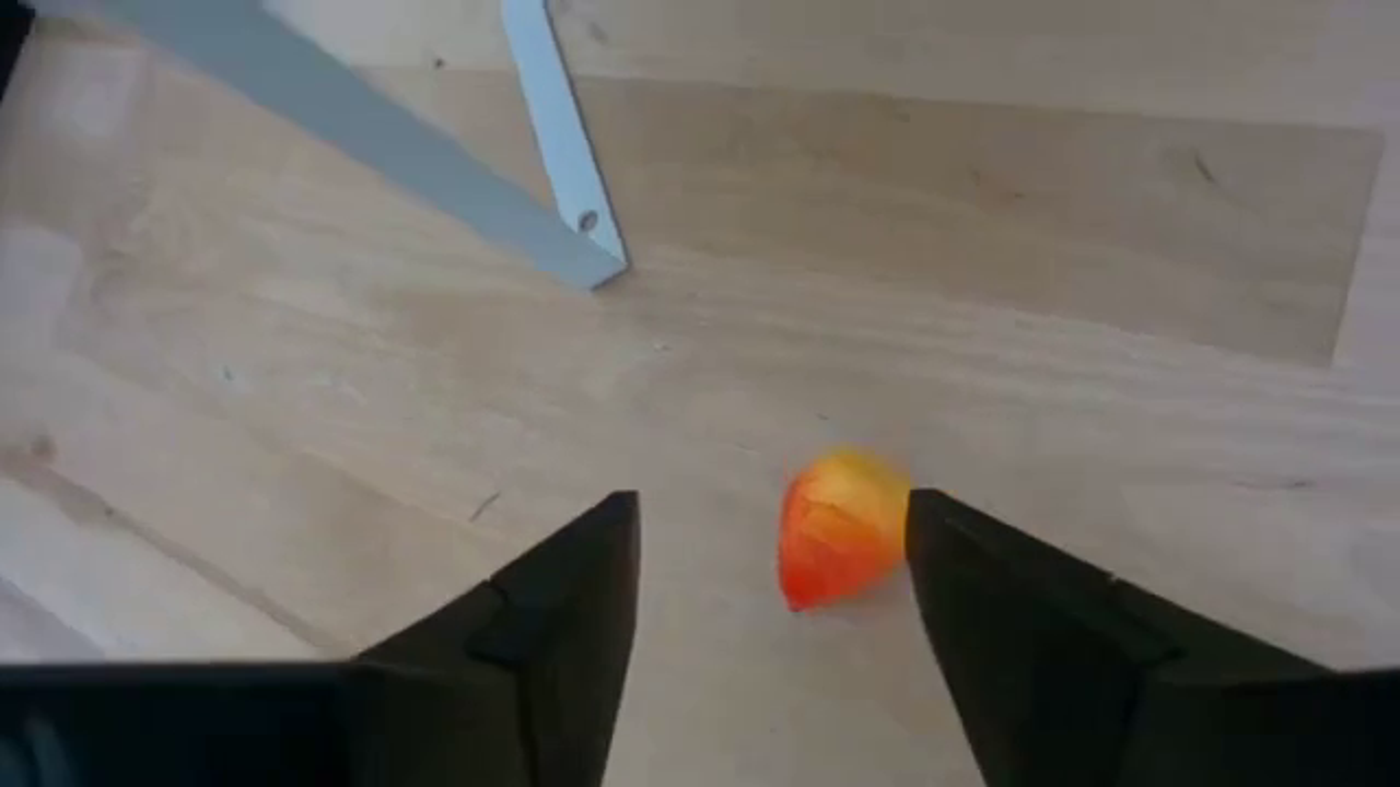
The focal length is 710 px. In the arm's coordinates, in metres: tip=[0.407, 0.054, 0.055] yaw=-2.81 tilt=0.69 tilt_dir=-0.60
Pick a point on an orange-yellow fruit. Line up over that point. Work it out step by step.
Orange-yellow fruit: pixel (847, 495)
Going straight down, the gripper lands at: (835, 520)
Offset right in the picture ≈ 0.003 m
Offset up in the picture ≈ 0.005 m
Picture right, in the arm's axes = (cos(yaw), sin(yaw)) = (cos(-2.81), sin(-2.81)) = (-0.946, -0.326)
Picture up, in the arm's axes = (-sin(yaw), cos(yaw)) = (0.326, -0.946)
Move = offset right * picture right + offset up * picture up = 0.003 * (-0.946, -0.326) + 0.005 * (0.326, -0.946) = (-0.001, -0.006) m
New position = tip + move = (0.407, 0.054) + (-0.001, -0.006) = (0.406, 0.048) m
Length of the move = sqrt((-0.001)^2 + (-0.006)^2) = 0.006 m
Lined up before moving (within 0.02 m)? 0.006 < 0.02, so yes
